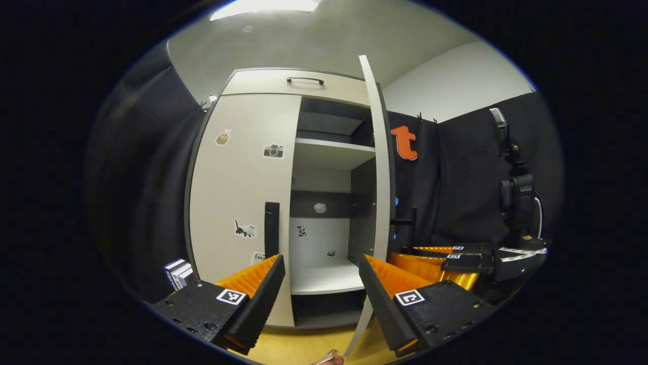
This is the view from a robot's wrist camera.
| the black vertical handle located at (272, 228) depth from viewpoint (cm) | 29.8 |
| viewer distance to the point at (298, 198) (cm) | 67.1 |
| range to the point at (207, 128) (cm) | 32.3 |
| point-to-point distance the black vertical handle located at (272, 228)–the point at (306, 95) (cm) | 41.0 |
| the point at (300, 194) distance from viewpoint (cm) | 67.4 |
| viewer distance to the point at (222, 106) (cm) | 34.0 |
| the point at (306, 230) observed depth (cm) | 66.0 |
